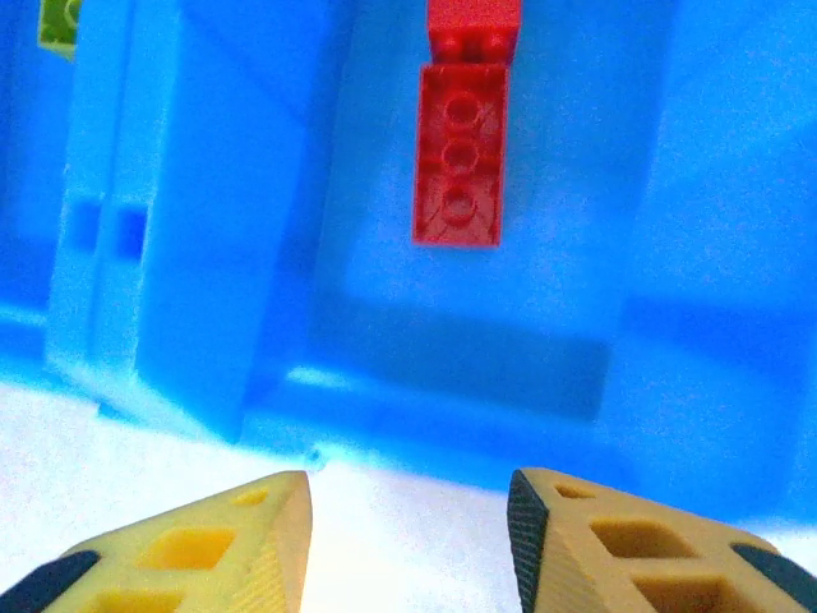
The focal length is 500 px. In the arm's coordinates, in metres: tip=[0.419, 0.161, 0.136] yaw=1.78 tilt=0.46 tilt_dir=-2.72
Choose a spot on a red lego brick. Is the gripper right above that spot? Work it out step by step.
Red lego brick: at (464, 96)
Where the gripper would land: (438, 389)
Gap right in the picture ≈ 0.011 m
Gap up in the picture ≈ 0.110 m
Picture right, in the arm's axes = (cos(yaw), sin(yaw)) = (cos(1.78), sin(1.78)) = (-0.208, 0.978)
Picture up, in the arm's axes = (-sin(yaw), cos(yaw)) = (-0.978, -0.208)
Move = gap right * picture right + gap up * picture up = 0.011 * (-0.208, 0.978) + 0.110 * (-0.978, -0.208) = (-0.110, -0.012) m
Goal = tip + move = (0.419, 0.161) + (-0.110, -0.012) = (0.309, 0.149) m
Distance to move = sqrt((-0.110)^2 + (-0.012)^2) = 0.111 m
Lined up (within 0.02 m)? 0.111 >= 0.02, so no
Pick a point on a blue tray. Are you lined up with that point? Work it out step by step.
Blue tray: at (208, 188)
Where the gripper would land: (438, 389)
Gap right in the picture ≈ -0.053 m
Gap up in the picture ≈ 0.065 m
Picture right, in the arm's axes = (cos(yaw), sin(yaw)) = (cos(1.78), sin(1.78)) = (-0.208, 0.978)
Picture up, in the arm's axes = (-sin(yaw), cos(yaw)) = (-0.978, -0.208)
Move = gap right * picture right + gap up * picture up = -0.053 * (-0.208, 0.978) + 0.065 * (-0.978, -0.208) = (-0.053, -0.065) m
Goal = tip + move = (0.419, 0.161) + (-0.053, -0.065) = (0.366, 0.096) m
Distance to move = sqrt((-0.053)^2 + (-0.065)^2) = 0.084 m
Lined up (within 0.02 m)? 0.084 >= 0.02, so no
